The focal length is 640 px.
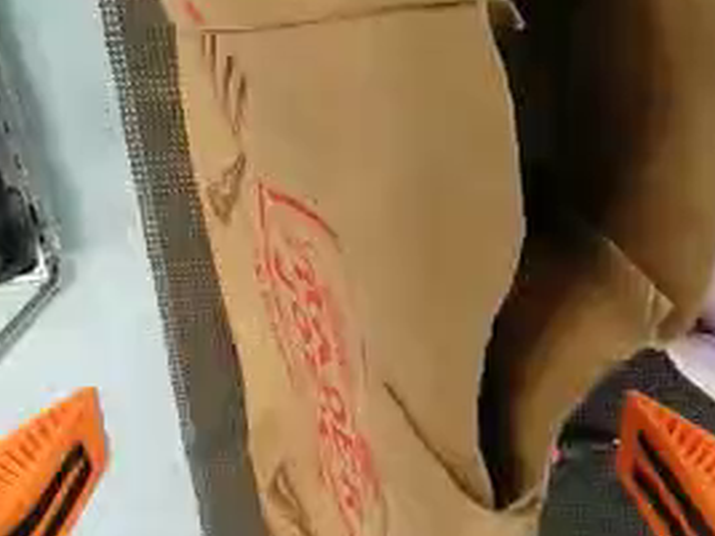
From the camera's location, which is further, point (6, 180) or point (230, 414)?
point (6, 180)

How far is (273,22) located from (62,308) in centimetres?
115.9

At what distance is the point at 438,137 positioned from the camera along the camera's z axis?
89mm

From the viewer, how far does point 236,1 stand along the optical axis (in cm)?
13.9

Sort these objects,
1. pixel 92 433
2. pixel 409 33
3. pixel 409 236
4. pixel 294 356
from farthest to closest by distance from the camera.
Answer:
pixel 294 356
pixel 92 433
pixel 409 236
pixel 409 33

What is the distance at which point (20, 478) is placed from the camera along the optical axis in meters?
0.138

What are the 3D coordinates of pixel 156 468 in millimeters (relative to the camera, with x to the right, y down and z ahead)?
(-414, 412, 1317)

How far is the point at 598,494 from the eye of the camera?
1.727 feet

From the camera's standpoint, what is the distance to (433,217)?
0.098 meters

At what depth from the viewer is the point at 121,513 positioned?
1.360 metres

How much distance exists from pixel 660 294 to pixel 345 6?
0.201 feet

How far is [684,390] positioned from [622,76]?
0.470 meters

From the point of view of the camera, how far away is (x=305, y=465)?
1.195 ft

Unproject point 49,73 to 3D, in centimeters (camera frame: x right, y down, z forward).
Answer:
(-47.9, -30.3, 99.0)

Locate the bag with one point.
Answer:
[356,321]

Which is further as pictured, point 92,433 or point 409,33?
point 92,433

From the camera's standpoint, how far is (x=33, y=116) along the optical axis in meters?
1.014

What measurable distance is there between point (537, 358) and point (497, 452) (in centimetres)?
1.9
